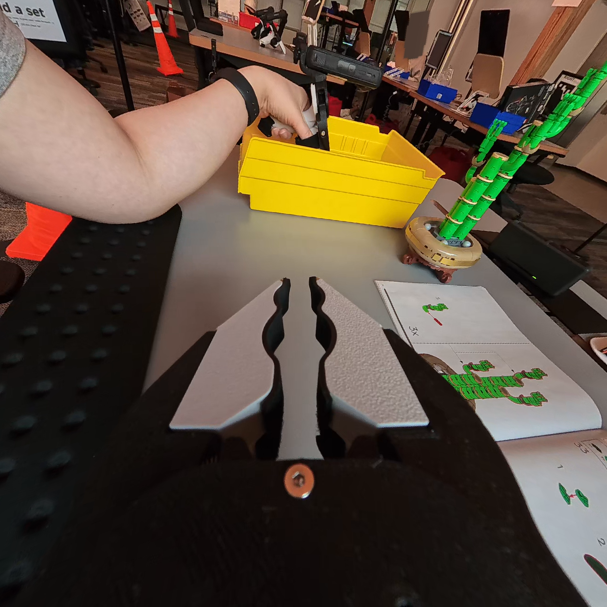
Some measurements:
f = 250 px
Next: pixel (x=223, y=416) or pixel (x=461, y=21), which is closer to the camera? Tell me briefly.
I'd say pixel (x=223, y=416).
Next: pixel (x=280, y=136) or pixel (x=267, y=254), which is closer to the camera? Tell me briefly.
I'd say pixel (x=267, y=254).
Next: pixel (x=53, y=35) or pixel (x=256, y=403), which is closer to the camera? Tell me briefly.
I'd say pixel (x=256, y=403).
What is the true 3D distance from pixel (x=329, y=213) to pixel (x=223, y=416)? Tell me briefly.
~38.9 centimeters
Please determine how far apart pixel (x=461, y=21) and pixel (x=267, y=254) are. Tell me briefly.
782.0 centimeters or so.
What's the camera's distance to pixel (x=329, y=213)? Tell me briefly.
40.8 centimeters.
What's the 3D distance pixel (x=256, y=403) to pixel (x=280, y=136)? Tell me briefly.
Best guess: 47.0 centimeters.
